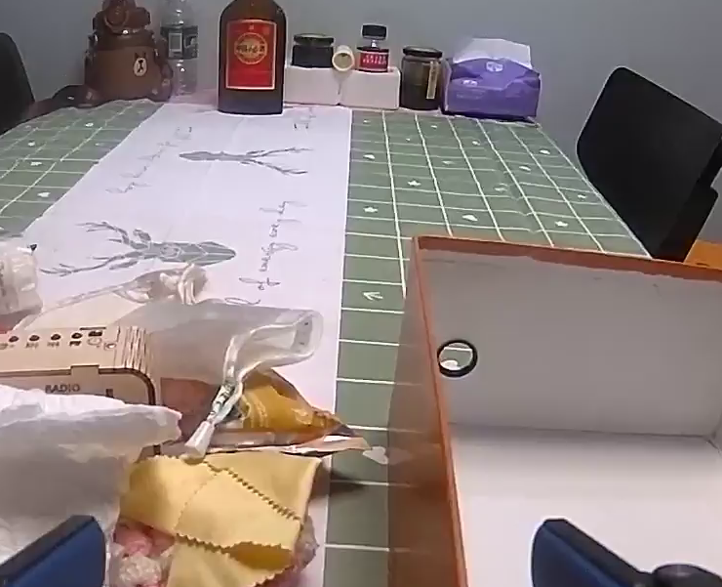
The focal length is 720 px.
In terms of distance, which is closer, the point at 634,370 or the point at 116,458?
the point at 116,458

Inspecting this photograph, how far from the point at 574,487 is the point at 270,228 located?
385 millimetres

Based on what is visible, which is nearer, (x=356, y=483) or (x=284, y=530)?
(x=284, y=530)

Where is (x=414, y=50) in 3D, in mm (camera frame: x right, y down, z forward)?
(89, -395, 1148)

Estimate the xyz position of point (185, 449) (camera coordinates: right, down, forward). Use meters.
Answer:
(-0.078, 0.069, 0.315)

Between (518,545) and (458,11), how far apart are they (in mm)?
1008

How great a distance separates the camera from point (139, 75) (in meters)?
1.106

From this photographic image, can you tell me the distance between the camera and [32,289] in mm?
468

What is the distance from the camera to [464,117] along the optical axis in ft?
3.732

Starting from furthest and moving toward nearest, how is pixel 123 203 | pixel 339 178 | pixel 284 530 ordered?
pixel 339 178 → pixel 123 203 → pixel 284 530

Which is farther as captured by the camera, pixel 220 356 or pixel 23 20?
pixel 23 20

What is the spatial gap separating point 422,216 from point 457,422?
13.33 inches

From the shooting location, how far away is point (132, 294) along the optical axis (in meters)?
0.505

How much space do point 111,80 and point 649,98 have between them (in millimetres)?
804

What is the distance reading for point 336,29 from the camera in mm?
1164

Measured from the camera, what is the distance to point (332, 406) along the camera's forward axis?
429 mm

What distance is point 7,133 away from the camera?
933mm

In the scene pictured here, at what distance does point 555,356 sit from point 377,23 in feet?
2.974

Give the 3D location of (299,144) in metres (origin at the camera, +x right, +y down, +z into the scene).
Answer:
(-0.077, -0.190, 0.917)

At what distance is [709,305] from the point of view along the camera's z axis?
1.247 feet

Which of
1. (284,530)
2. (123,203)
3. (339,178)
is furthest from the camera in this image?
(339,178)

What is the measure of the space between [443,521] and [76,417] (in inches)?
5.52

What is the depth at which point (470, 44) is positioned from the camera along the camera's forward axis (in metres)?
1.160
